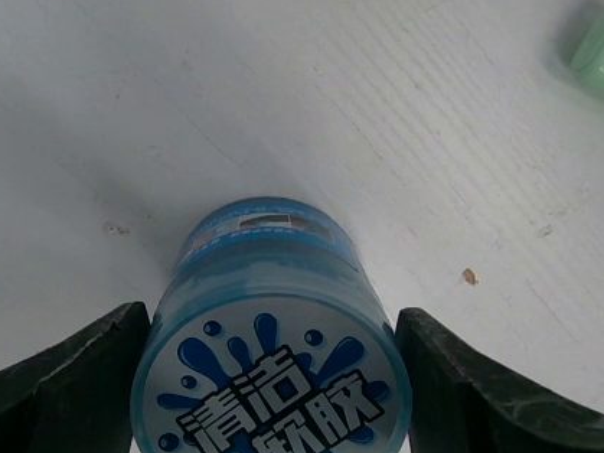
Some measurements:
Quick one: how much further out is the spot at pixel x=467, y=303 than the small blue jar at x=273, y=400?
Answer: That's about 8.0 cm.
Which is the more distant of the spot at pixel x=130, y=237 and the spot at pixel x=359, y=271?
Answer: the spot at pixel x=130, y=237
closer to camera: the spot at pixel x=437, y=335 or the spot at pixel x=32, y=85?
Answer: The spot at pixel x=437, y=335, by the look of it.
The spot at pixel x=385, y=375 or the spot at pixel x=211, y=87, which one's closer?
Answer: Pretty sure it's the spot at pixel x=385, y=375.
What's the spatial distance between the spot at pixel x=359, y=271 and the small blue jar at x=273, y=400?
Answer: ~5.0 cm
